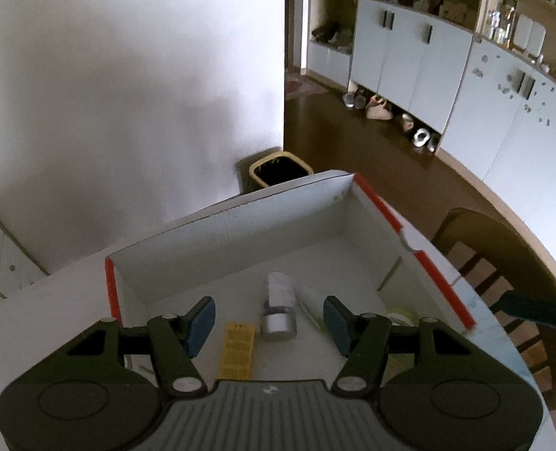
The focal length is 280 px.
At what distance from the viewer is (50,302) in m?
0.300

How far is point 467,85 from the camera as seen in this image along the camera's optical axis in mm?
1313

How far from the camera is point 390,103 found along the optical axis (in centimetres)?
208.6

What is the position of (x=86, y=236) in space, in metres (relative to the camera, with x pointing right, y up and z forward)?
(-0.831, -0.042, 1.013)

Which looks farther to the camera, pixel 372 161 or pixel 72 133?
pixel 372 161

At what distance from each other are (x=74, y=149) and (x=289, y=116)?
1669 mm

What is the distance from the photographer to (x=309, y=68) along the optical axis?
2593mm

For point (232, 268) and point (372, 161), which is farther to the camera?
point (372, 161)

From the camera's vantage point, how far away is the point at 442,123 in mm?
1647

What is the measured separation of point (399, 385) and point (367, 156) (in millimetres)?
1892

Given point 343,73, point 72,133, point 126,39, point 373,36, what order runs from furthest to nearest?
point 343,73
point 373,36
point 72,133
point 126,39

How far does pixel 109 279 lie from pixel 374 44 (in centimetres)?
234.0

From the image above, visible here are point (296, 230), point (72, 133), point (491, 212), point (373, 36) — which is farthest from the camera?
point (373, 36)

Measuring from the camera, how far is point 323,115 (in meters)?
2.115

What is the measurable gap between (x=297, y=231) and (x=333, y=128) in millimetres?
1864

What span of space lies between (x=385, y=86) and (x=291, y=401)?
237.2 cm

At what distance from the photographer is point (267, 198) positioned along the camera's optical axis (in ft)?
0.904

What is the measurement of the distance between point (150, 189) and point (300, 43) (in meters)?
2.294

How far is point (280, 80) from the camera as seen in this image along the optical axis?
3.459 ft

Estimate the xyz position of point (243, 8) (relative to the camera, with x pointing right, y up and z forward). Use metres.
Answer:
(-0.111, 0.750, 0.746)

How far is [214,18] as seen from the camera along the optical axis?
72.6 centimetres

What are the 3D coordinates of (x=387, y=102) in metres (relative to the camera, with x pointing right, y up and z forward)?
(0.929, 1.051, 2.086)

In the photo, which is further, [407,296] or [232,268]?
[232,268]
